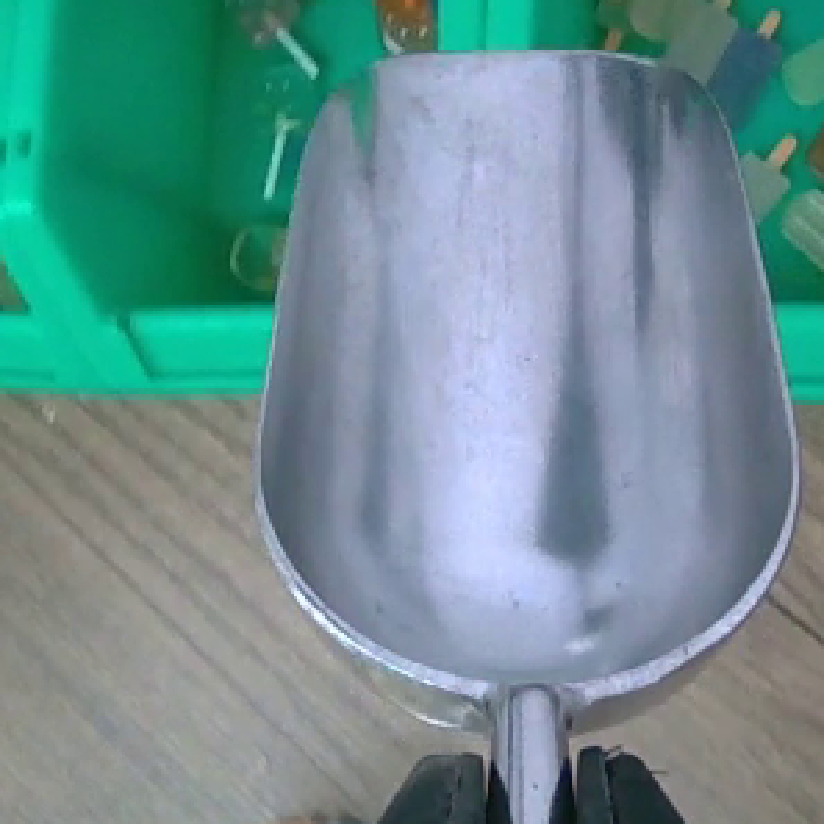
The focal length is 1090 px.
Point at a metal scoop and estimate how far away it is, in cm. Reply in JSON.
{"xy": [531, 456], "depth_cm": 11.0}
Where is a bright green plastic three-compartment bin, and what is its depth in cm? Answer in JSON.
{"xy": [123, 120], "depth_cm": 29.3}
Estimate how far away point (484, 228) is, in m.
0.122
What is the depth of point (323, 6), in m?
0.329
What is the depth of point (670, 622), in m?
0.104
